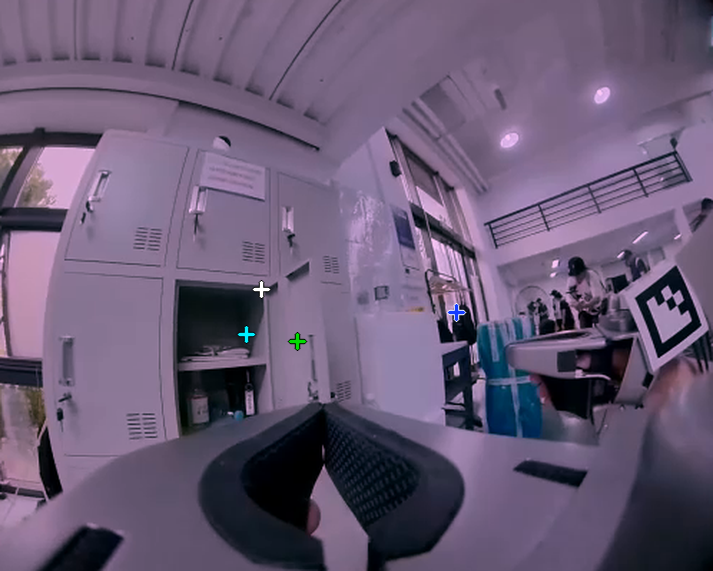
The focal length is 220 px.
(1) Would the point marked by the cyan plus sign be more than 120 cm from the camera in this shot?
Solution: no
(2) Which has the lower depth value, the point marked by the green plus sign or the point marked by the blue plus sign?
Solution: point marked by the green plus sign
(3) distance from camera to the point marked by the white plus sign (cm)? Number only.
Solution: 58.7
